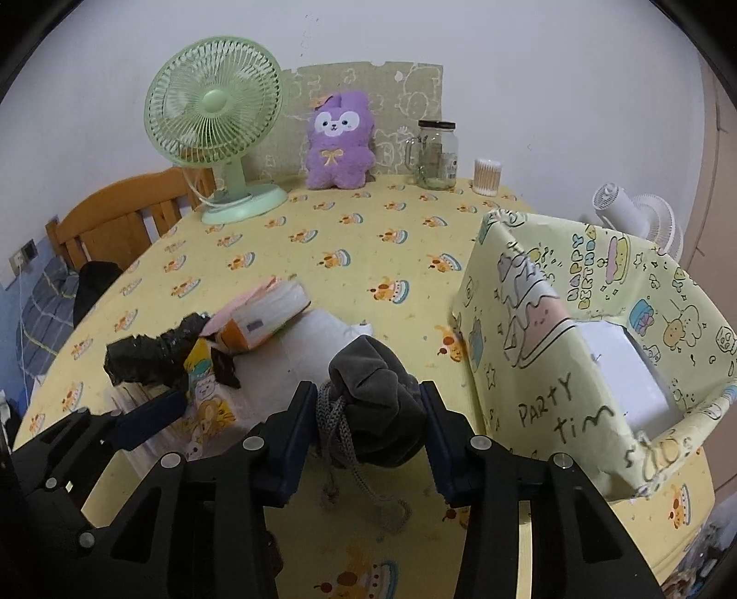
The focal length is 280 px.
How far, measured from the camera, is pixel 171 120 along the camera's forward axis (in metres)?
0.256

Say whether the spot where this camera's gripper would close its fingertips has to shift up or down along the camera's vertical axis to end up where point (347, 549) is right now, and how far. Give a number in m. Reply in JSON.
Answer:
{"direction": "down", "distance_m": 0.078}

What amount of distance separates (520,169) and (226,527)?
77.5 centimetres

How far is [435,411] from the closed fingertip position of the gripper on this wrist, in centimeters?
4.1

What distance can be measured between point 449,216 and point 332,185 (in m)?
0.255

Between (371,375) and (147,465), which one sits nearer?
(371,375)

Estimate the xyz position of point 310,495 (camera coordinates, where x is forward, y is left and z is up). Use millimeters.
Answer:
(128, 30, -95)

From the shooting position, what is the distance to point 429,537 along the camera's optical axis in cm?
10.8

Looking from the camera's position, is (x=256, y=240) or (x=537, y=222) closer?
(x=537, y=222)

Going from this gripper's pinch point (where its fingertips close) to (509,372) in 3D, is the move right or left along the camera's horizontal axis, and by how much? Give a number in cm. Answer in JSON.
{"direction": "right", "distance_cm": 6.3}

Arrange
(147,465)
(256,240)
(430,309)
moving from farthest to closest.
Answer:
(256,240)
(430,309)
(147,465)

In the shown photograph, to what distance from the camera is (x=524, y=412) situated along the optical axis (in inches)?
3.85

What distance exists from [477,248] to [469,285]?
2.8 centimetres

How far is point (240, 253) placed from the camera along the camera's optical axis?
333 millimetres

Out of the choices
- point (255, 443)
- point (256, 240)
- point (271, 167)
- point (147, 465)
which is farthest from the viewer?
point (271, 167)

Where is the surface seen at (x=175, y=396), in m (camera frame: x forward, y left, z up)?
(0.133, 0.110, -0.046)

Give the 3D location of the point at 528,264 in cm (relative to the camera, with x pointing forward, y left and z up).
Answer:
(10.5, -6.9, 2.3)

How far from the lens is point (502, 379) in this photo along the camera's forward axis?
0.394ft

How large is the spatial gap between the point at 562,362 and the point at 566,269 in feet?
0.427

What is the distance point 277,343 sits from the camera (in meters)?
0.166

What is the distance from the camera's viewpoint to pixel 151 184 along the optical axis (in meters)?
0.550

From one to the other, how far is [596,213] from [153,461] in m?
0.860

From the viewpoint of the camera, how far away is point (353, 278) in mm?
277

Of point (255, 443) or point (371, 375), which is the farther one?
point (371, 375)

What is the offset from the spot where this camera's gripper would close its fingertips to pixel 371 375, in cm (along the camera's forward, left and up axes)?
(-2.3, -0.1, 1.5)

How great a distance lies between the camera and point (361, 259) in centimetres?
30.4

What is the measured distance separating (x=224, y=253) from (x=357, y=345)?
0.306 metres
